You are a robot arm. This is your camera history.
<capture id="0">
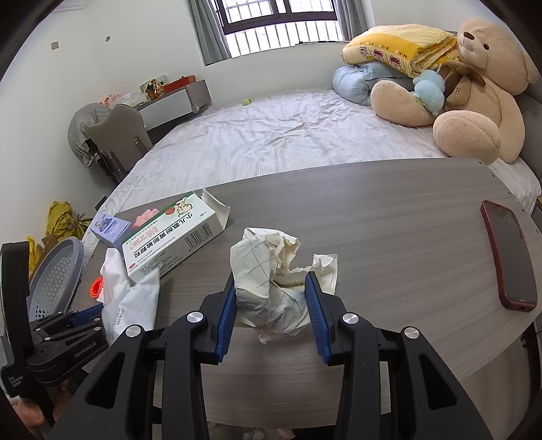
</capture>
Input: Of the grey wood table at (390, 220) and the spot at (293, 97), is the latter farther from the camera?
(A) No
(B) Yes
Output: (B)
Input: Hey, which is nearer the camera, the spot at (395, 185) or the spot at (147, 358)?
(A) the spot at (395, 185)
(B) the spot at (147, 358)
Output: (B)
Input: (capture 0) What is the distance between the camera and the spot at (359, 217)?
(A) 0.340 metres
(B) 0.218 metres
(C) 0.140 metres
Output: (B)
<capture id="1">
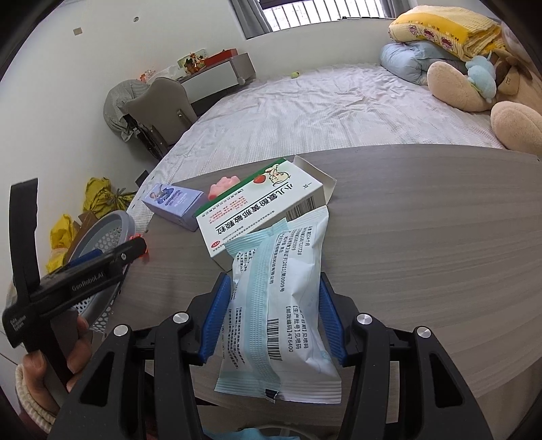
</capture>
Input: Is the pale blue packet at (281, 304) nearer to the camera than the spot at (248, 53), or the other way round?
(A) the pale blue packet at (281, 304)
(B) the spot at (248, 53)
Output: (A)
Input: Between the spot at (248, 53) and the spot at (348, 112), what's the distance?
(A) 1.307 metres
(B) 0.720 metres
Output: (A)
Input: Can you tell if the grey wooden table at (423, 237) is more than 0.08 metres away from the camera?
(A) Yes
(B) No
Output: (A)
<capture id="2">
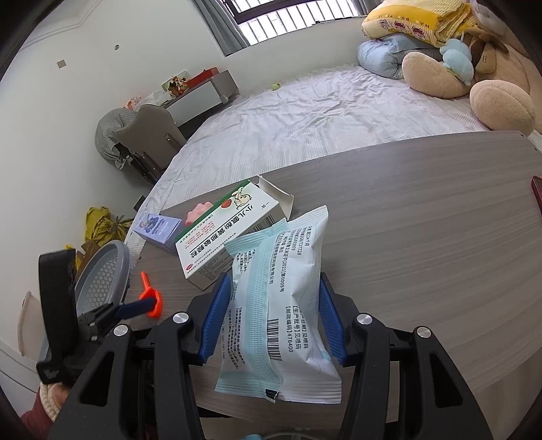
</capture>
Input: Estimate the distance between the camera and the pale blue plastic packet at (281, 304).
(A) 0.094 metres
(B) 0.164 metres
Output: (A)
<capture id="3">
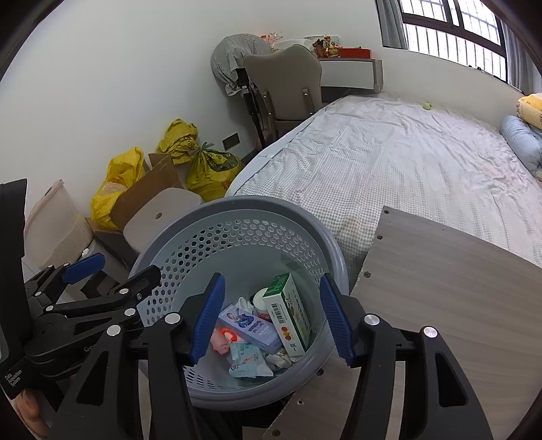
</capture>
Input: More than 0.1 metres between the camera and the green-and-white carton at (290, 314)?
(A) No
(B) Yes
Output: (B)
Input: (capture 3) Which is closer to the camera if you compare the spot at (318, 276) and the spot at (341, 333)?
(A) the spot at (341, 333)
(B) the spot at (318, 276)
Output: (A)
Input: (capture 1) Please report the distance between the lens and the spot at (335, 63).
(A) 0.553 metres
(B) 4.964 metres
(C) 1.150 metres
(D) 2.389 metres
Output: (C)
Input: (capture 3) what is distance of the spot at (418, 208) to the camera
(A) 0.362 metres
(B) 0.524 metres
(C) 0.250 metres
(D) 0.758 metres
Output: (A)
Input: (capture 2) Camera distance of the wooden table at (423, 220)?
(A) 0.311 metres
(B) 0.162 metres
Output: (B)
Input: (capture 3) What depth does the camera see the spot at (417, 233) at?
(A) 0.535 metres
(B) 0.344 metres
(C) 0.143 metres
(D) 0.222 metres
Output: (D)
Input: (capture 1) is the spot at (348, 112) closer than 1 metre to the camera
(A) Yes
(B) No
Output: (A)
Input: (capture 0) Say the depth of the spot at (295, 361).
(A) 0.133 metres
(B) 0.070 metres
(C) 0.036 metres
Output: (A)
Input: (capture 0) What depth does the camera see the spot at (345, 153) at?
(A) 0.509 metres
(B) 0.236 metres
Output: (A)
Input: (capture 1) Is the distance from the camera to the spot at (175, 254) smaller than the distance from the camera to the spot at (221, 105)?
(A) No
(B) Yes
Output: (B)
